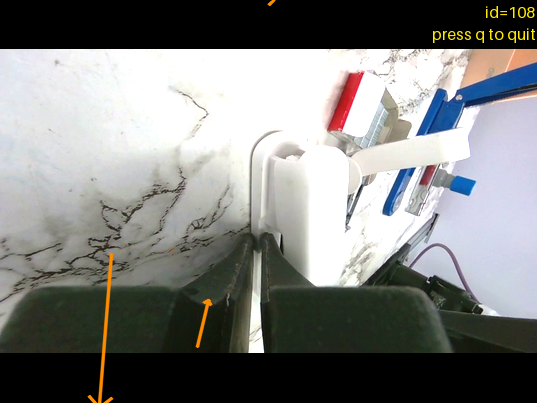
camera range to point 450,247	0.718 m
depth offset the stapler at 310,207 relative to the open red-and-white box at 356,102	-0.041 m
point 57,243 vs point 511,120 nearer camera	point 57,243
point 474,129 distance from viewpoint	0.622 m
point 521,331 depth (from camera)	0.116 m
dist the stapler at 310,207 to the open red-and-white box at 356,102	0.077 m
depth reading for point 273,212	0.133 m
